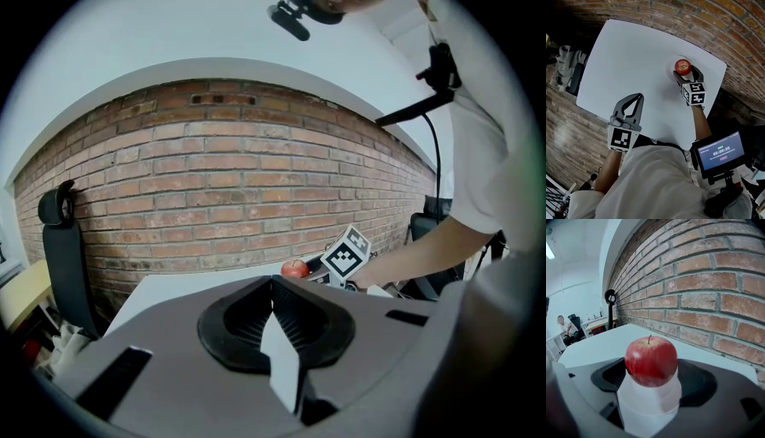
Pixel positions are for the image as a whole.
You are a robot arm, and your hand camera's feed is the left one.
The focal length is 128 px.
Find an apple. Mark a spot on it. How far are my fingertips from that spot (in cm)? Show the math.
Where the fingertips would meet: at (280, 276), depth ≈ 11.0 cm
Apple: at (295, 269), depth ≈ 30.8 cm
Forward = object depth - fingertip depth = 30.8 - 11.0 = 19.8 cm
Right of the fingertips ≈ 5.3 cm
Down from the fingertips ≈ 7.7 cm
Straight-line distance = √(forward² + right² + down²) = √(19.8² + 5.3² + 7.7²) = 21.9 cm
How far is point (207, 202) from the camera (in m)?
0.401
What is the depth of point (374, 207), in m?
0.661
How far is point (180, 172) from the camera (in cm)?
35.5
